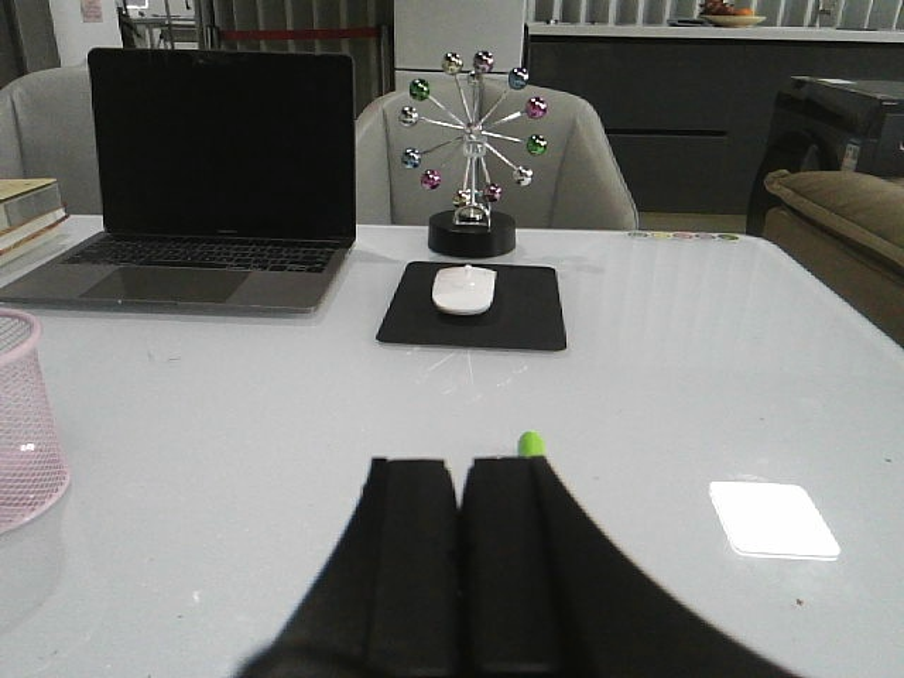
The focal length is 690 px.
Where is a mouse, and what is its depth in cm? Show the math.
Pixel: (462, 288)
Edge pixels: (432, 289), (493, 289)
Size in pixels = 493 − 432 = 61 px
Actual size ≈ 5.7 cm
Depth = focal length × actual size / size in pixels = 690 × 5.7 / 61 = 64.5 cm
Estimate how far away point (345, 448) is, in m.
0.45
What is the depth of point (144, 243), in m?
0.81
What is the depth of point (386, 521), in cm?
9.5
